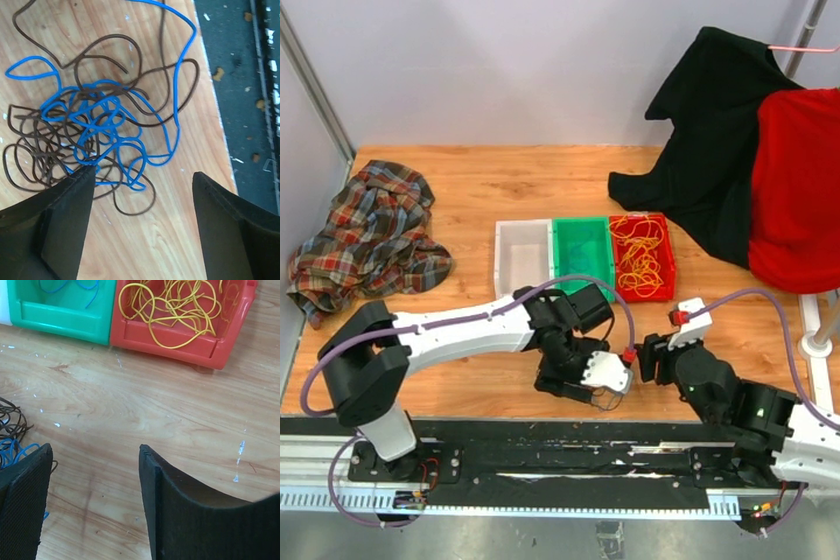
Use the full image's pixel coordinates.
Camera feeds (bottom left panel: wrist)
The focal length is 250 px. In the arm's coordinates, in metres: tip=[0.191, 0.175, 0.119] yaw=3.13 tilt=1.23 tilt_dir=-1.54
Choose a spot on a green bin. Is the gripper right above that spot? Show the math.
Green bin: at (59, 327)
Spot straight below the gripper: (112, 477)
Error right in the picture ~ -0.056 m
Error up in the picture ~ 0.158 m
Picture right, in the arm's axes = (cos(yaw), sin(yaw)) = (cos(3.13), sin(3.13)) = (-1.000, 0.012)
Picture up, in the arm's axes = (-sin(yaw), cos(yaw)) = (-0.012, -1.000)
Move = error right * picture right + error up * picture up = -0.056 * (-1.000, 0.012) + 0.158 * (-0.012, -1.000) = (0.054, -0.159) m
Goal = tip + move = (0.191, 0.175) + (0.054, -0.159) = (0.245, 0.016) m
Distance to move = sqrt(0.054**2 + (-0.159)**2) = 0.168 m
Lined up (within 0.02 m)? 0.168 >= 0.02, so no
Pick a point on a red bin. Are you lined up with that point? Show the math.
Red bin: at (164, 344)
Spot straight below the gripper: (112, 477)
Error right in the picture ~ 0.057 m
Error up in the picture ~ 0.126 m
Picture right, in the arm's axes = (cos(yaw), sin(yaw)) = (cos(3.13), sin(3.13)) = (-1.000, 0.012)
Picture up, in the arm's axes = (-sin(yaw), cos(yaw)) = (-0.012, -1.000)
Move = error right * picture right + error up * picture up = 0.057 * (-1.000, 0.012) + 0.126 * (-0.012, -1.000) = (-0.059, -0.125) m
Goal = tip + move = (0.191, 0.175) + (-0.059, -0.125) = (0.132, 0.050) m
Distance to move = sqrt((-0.059)**2 + (-0.125)**2) = 0.138 m
Lined up (within 0.02 m)? 0.138 >= 0.02, so no
